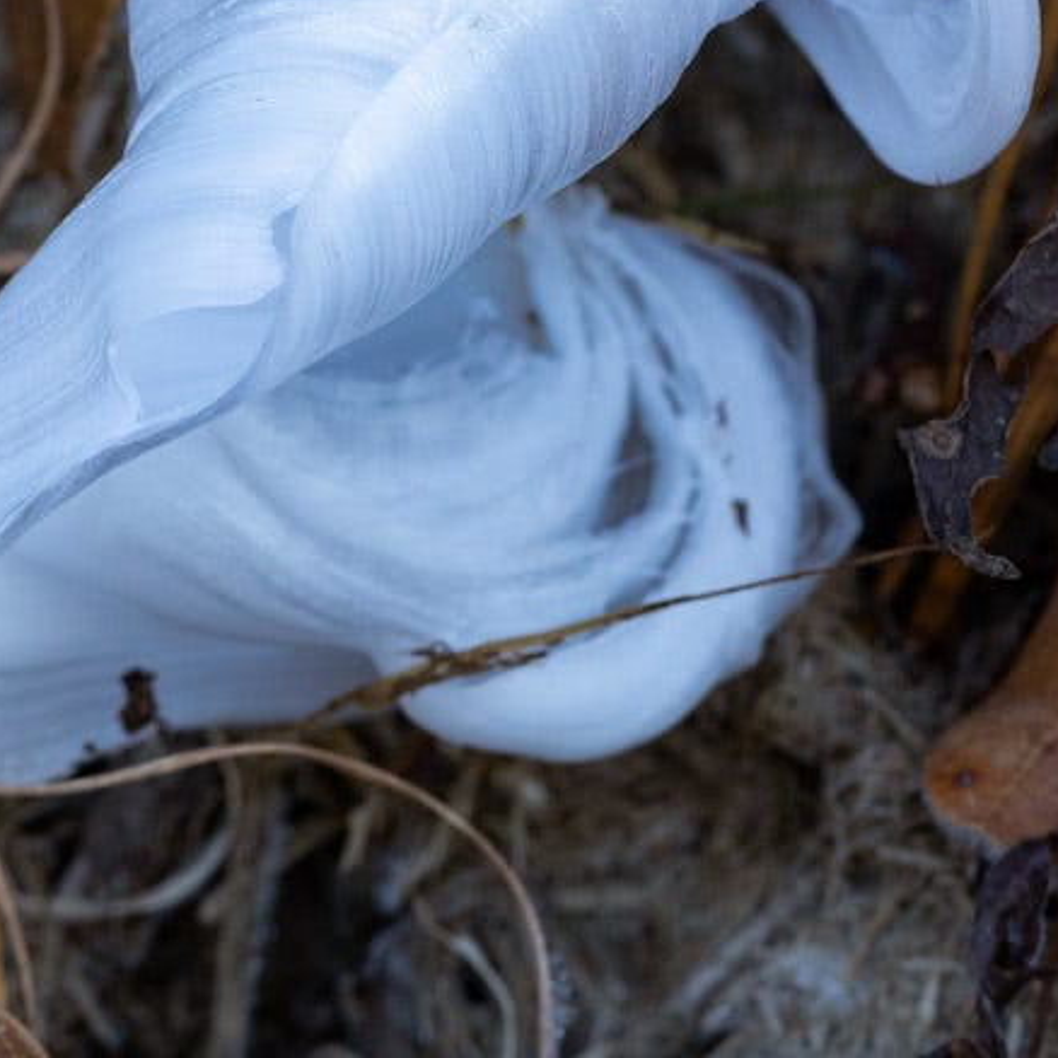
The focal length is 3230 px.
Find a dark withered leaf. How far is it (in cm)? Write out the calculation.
Location: (965, 464)
Edge pixels: (955, 554), (977, 353)
Apparent size = sqrt((977 - 955)**2 + (554 - 353)**2) = 202 px
Actual size ~ 1.4 cm
Depth = focal length * actual size / apparent size = 3230 * 1.4 / 202 = 22.4 cm
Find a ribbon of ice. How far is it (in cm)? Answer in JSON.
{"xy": [443, 100], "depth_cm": 20.1}
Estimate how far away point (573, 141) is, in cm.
20.8
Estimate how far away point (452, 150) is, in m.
0.202
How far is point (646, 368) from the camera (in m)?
0.251
